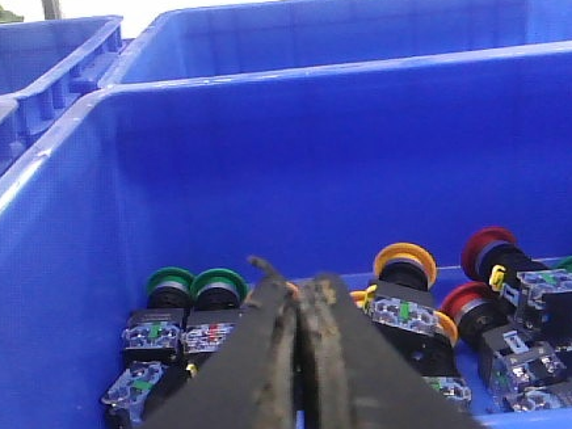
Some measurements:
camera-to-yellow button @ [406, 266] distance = 38.8 cm
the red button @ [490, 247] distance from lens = 40.4 cm
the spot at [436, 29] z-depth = 67.4 cm
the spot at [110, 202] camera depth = 41.1 cm
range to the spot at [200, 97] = 41.7 cm
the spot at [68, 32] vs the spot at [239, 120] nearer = the spot at [239, 120]
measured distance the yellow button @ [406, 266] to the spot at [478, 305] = 5.0 cm
